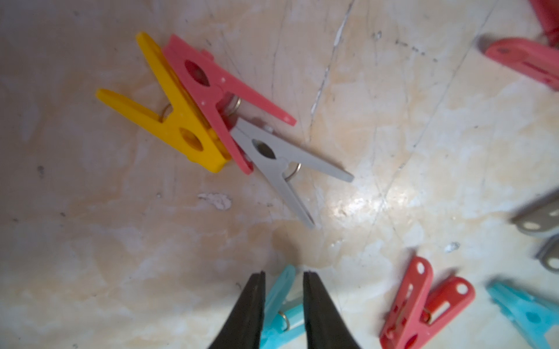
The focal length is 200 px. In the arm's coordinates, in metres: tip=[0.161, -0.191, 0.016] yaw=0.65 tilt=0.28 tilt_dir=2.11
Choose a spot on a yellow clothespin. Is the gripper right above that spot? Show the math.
Yellow clothespin: pixel (185, 131)
Spot straight below the gripper: (281, 270)
Error right in the picture ≈ -0.040 m
Error up in the picture ≈ 0.068 m
Picture right, in the arm's axes = (cos(yaw), sin(yaw)) = (cos(0.65), sin(0.65)) = (0.796, 0.605)
Picture up, in the arm's axes = (-sin(yaw), cos(yaw)) = (-0.605, 0.796)
Move = error right × picture right + error up × picture up = -0.040 × (0.796, 0.605) + 0.068 × (-0.605, 0.796) = (-0.073, 0.030) m
New position = tip + move = (0.161, -0.191) + (-0.073, 0.030) = (0.088, -0.161) m
Distance to move = √((-0.073)² + 0.030²) = 0.079 m
Lined up (within 0.02 m)? 0.079 ≥ 0.02, so no
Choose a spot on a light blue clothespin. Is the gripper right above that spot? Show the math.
Light blue clothespin: pixel (278, 333)
Spot straight below the gripper: (281, 270)
Error right in the picture ≈ -0.002 m
Error up in the picture ≈ -0.029 m
Picture right, in the arm's axes = (cos(yaw), sin(yaw)) = (cos(0.65), sin(0.65)) = (0.796, 0.605)
Picture up, in the arm's axes = (-sin(yaw), cos(yaw)) = (-0.605, 0.796)
Move = error right × picture right + error up × picture up = -0.002 × (0.796, 0.605) + (-0.029) × (-0.605, 0.796) = (0.016, -0.024) m
New position = tip + move = (0.161, -0.191) + (0.016, -0.024) = (0.177, -0.215) m
Distance to move = √(0.016² + (-0.024)²) = 0.029 m
Lined up (within 0.02 m)? 0.029 ≥ 0.02, so no
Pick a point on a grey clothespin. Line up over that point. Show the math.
Grey clothespin: pixel (268, 150)
Spot straight below the gripper: (281, 270)
Error right in the picture ≈ -0.005 m
Error up in the picture ≈ 0.060 m
Picture right, in the arm's axes = (cos(yaw), sin(yaw)) = (cos(0.65), sin(0.65)) = (0.796, 0.605)
Picture up, in the arm's axes = (-sin(yaw), cos(yaw)) = (-0.605, 0.796)
Move = error right × picture right + error up × picture up = -0.005 × (0.796, 0.605) + 0.060 × (-0.605, 0.796) = (-0.040, 0.045) m
New position = tip + move = (0.161, -0.191) + (-0.040, 0.045) = (0.121, -0.146) m
Distance to move = √((-0.040)² + 0.045²) = 0.060 m
Lined up before moving (within 0.02 m)? 0.060 ≥ 0.02, so no
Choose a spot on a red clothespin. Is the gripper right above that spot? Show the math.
Red clothespin: pixel (420, 315)
Spot straight below the gripper: (281, 270)
Error right in the picture ≈ 0.075 m
Error up in the picture ≈ -0.024 m
Picture right, in the arm's axes = (cos(yaw), sin(yaw)) = (cos(0.65), sin(0.65)) = (0.796, 0.605)
Picture up, in the arm's axes = (-sin(yaw), cos(yaw)) = (-0.605, 0.796)
Move = error right × picture right + error up × picture up = 0.075 × (0.796, 0.605) + (-0.024) × (-0.605, 0.796) = (0.074, 0.026) m
New position = tip + move = (0.161, -0.191) + (0.074, 0.026) = (0.235, -0.165) m
Distance to move = √(0.074² + 0.026²) = 0.078 m
Lined up (within 0.02 m)? 0.078 ≥ 0.02, so no
